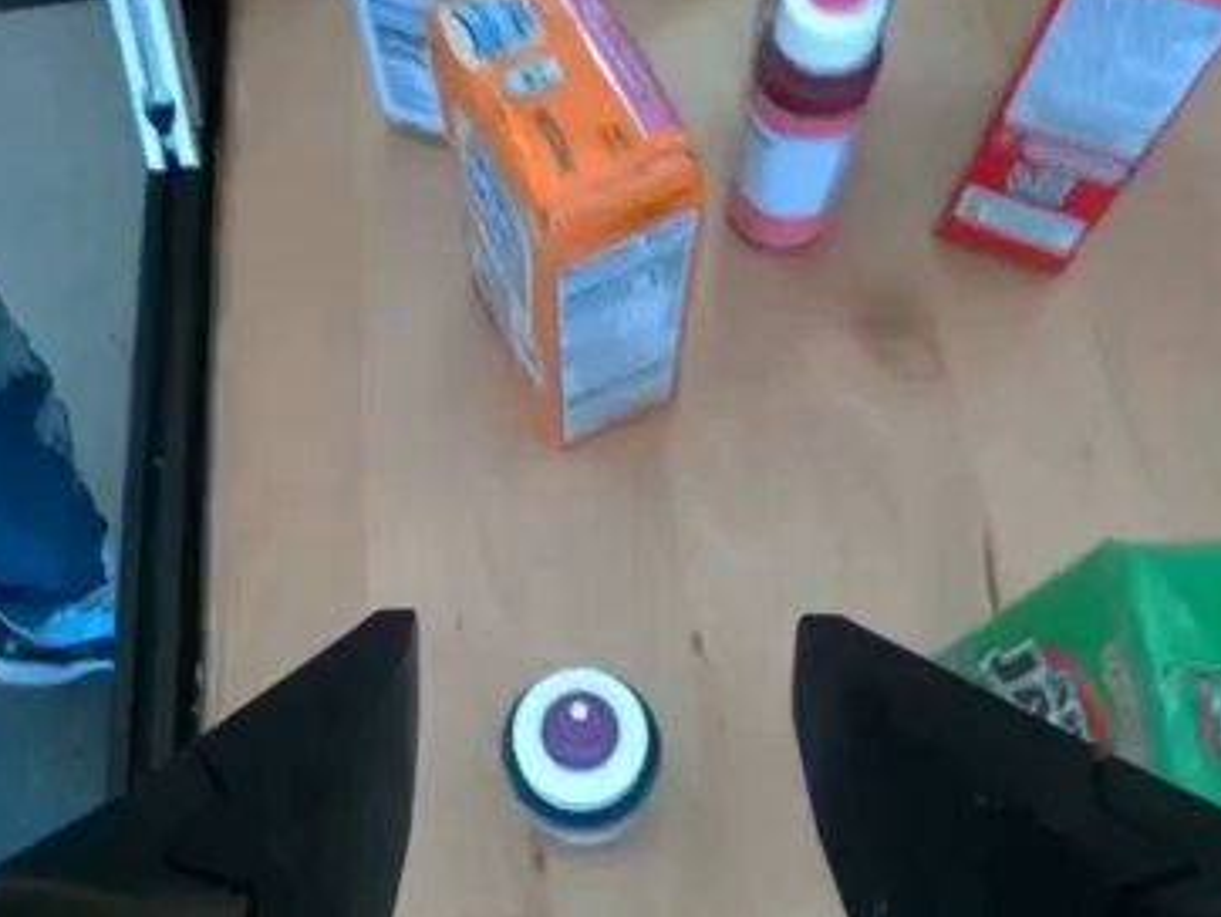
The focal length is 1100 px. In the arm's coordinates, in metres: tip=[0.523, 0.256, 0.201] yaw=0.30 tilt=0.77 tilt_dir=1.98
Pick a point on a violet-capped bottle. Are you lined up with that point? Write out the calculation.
Violet-capped bottle: at (581, 743)
Where the gripper would land if lowered straight down: (633, 810)
Gap right in the image ≈ -0.009 m
Gap up in the image ≈ 0.010 m
Image right, in the arm's axes = (cos(yaw), sin(yaw)) = (cos(0.30), sin(0.30)) = (0.955, 0.296)
Image up, in the arm's axes = (-sin(yaw), cos(yaw)) = (-0.296, 0.955)
Move = gap right × image right + gap up × image up = -0.009 × (0.955, 0.296) + 0.010 × (-0.296, 0.955) = (-0.012, 0.007) m
New position = tip + move = (0.523, 0.256) + (-0.012, 0.007) = (0.511, 0.263) m
Length of the move = √((-0.012)² + 0.007²) = 0.014 m
Lined up (within 0.02 m)? 0.014 < 0.02, so yes
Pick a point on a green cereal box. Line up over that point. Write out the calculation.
Green cereal box: at (1195, 716)
Where the gripper would land if lowered straight down: (633, 810)
Gap right in the image ≈ 0.095 m
Gap up in the image ≈ 0.010 m
Image right, in the arm's axes = (cos(yaw), sin(yaw)) = (cos(0.30), sin(0.30)) = (0.955, 0.296)
Image up, in the arm's axes = (-sin(yaw), cos(yaw)) = (-0.296, 0.955)
Move = gap right × image right + gap up × image up = 0.095 × (0.955, 0.296) + 0.010 × (-0.296, 0.955) = (0.088, 0.038) m
New position = tip + move = (0.523, 0.256) + (0.088, 0.038) = (0.611, 0.294) m
Length of the move = √(0.088² + 0.038²) = 0.096 m
Already lined up (within 0.02 m)? 0.096 ≥ 0.02, so no
